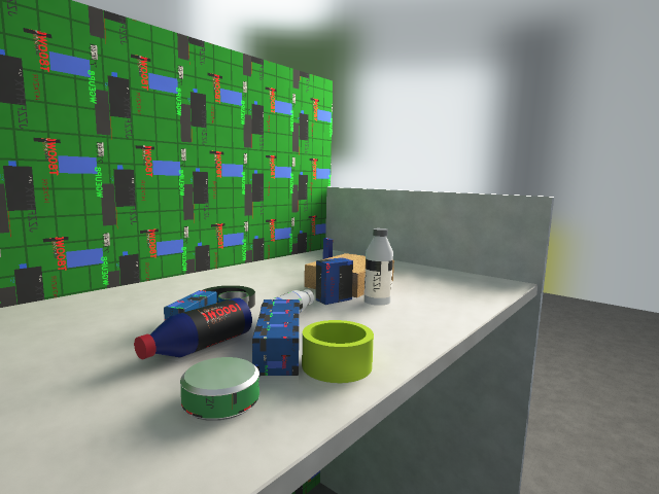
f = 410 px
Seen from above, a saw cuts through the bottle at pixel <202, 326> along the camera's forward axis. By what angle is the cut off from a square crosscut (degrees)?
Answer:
53°
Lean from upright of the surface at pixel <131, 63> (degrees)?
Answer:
0°
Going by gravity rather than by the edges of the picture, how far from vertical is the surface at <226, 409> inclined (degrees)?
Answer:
0°
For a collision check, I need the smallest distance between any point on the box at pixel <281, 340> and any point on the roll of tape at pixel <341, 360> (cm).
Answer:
0.4 centimetres
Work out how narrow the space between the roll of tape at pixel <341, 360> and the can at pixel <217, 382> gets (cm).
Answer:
7.3 centimetres
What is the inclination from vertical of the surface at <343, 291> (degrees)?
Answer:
0°
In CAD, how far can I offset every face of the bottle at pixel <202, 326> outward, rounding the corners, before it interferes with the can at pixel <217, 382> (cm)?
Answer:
7.3 centimetres
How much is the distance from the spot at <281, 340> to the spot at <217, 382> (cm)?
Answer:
10.4 centimetres
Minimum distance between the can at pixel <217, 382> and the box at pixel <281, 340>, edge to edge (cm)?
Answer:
2.2 centimetres
